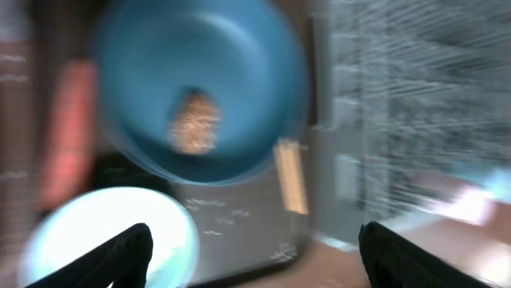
To center the dark blue dish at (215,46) on the gripper's axis, what sideways and vertical motion is required, in meters? 0.046 metres left, 0.043 metres up
remaining end effector advance to the dark blue dish, in meters? ~0.237 metres
is the carrot left of the jaws
(yes/no) yes
How far must the jaws travel forward to reach the level of the carrot, in meters? ~0.125 metres
